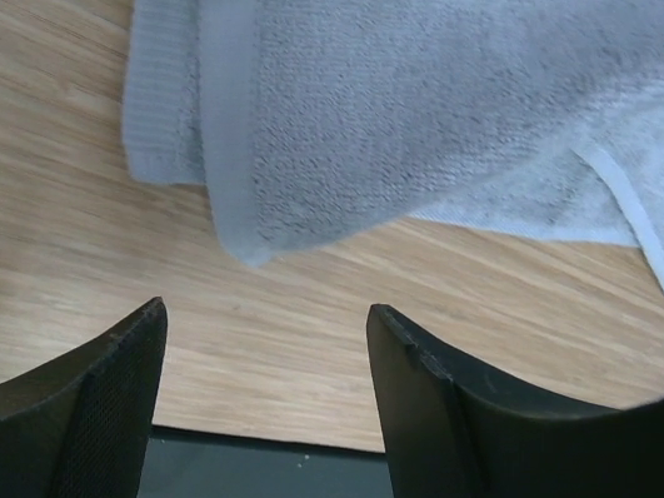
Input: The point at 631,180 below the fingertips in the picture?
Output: no
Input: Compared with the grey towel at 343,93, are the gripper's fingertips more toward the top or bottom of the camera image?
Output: bottom
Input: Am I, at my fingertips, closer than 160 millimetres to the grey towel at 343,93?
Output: yes
